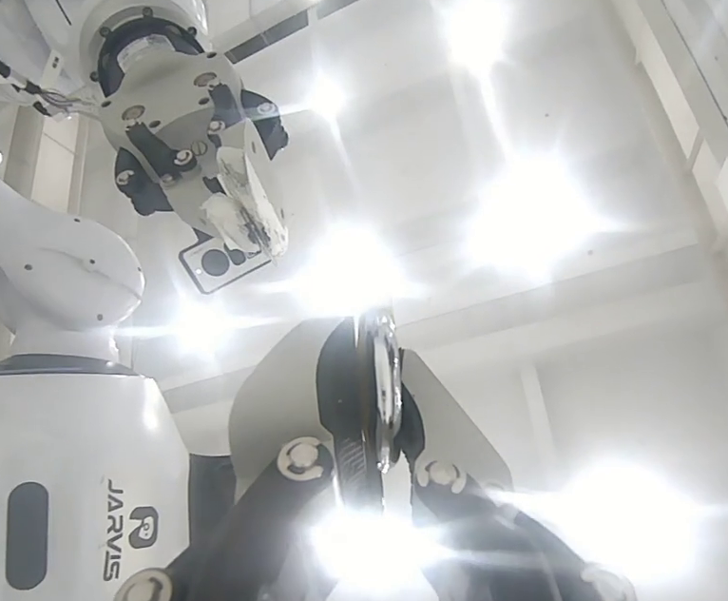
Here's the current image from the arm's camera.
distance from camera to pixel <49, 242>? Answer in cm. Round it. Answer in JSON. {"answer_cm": 46}
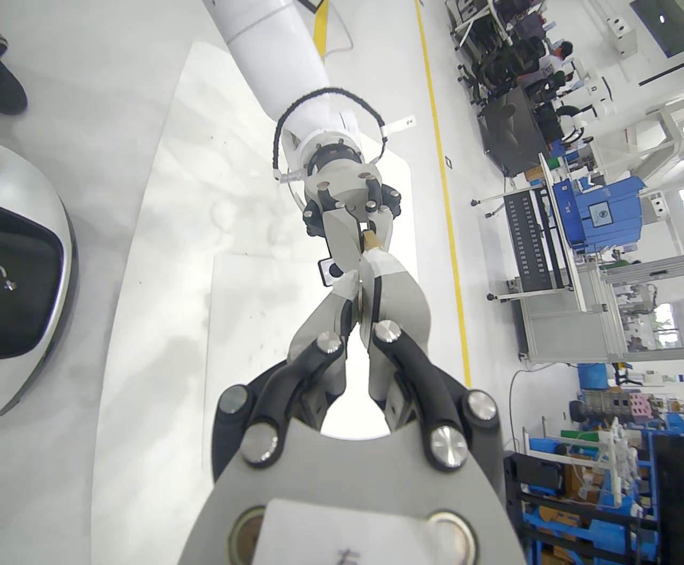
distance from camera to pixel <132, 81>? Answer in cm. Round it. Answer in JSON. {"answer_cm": 101}
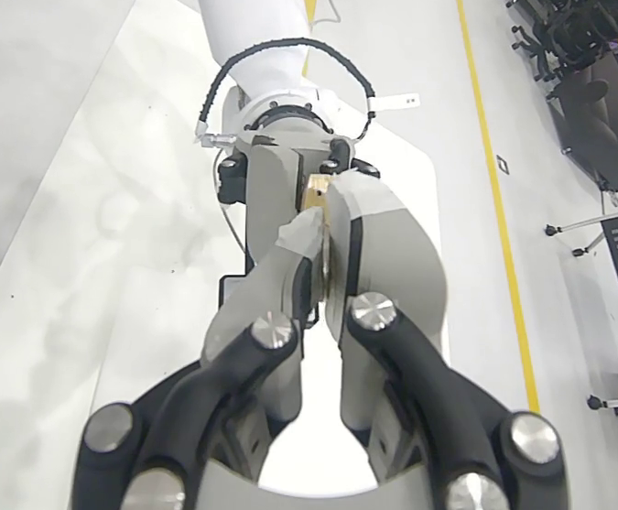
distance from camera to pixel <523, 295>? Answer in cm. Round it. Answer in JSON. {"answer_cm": 258}
